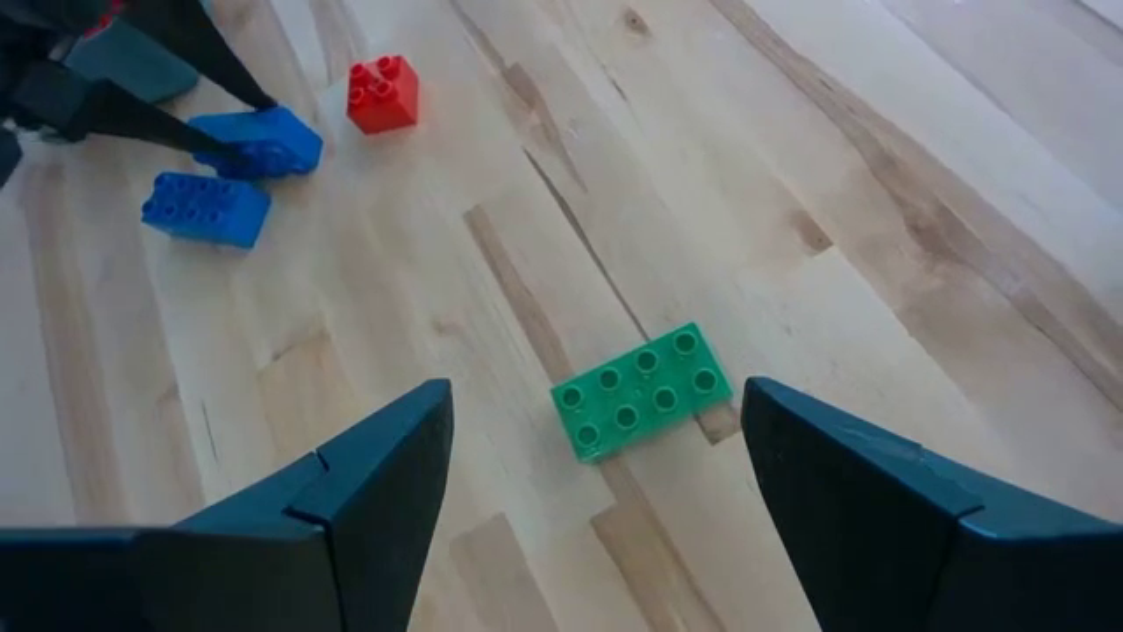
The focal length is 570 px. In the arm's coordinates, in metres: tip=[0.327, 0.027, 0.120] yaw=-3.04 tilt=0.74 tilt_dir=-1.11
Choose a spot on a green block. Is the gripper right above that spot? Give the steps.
Green block: pixel (625, 401)
Spot straight below the gripper: (685, 458)
Offset right in the image ≈ -0.019 m
Offset up in the image ≈ 0.020 m
Image right, in the arm's axes = (cos(yaw), sin(yaw)) = (cos(-3.04), sin(-3.04)) = (-0.995, -0.101)
Image up, in the arm's axes = (-sin(yaw), cos(yaw)) = (0.101, -0.995)
Move = offset right × image right + offset up × image up = -0.019 × (-0.995, -0.101) + 0.020 × (0.101, -0.995) = (0.021, -0.018) m
Goal = tip + move = (0.327, 0.027) + (0.021, -0.018) = (0.348, 0.009) m
Length of the move = √(0.021² + (-0.018)²) = 0.028 m
Lined up (within 0.02 m)? 0.028 ≥ 0.02, so no
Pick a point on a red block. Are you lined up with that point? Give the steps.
Red block: pixel (383, 79)
Spot straight below the gripper: (685, 458)
Offset right in the image ≈ -0.140 m
Offset up in the image ≈ 0.192 m
Image right, in the arm's axes = (cos(yaw), sin(yaw)) = (cos(-3.04), sin(-3.04)) = (-0.995, -0.101)
Image up, in the arm's axes = (-sin(yaw), cos(yaw)) = (0.101, -0.995)
Move = offset right × image right + offset up × image up = -0.140 × (-0.995, -0.101) + 0.192 × (0.101, -0.995) = (0.159, -0.177) m
Goal = tip + move = (0.327, 0.027) + (0.159, -0.177) = (0.486, -0.150) m
Length of the move = √(0.159² + (-0.177)²) = 0.238 m
Lined up (within 0.02 m)? 0.238 ≥ 0.02, so no
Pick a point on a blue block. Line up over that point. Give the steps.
Blue block: pixel (207, 209)
Spot straight below the gripper: (685, 458)
Offset right in the image ≈ -0.238 m
Offset up in the image ≈ 0.130 m
Image right, in the arm's axes = (cos(yaw), sin(yaw)) = (cos(-3.04), sin(-3.04)) = (-0.995, -0.101)
Image up, in the arm's axes = (-sin(yaw), cos(yaw)) = (0.101, -0.995)
Move = offset right × image right + offset up × image up = -0.238 × (-0.995, -0.101) + 0.130 × (0.101, -0.995) = (0.250, -0.105) m
Goal = tip + move = (0.327, 0.027) + (0.250, -0.105) = (0.577, -0.078) m
Length of the move = √(0.250² + (-0.105)²) = 0.271 m
Lined up to begin with (within 0.02 m)? 0.271 ≥ 0.02, so no
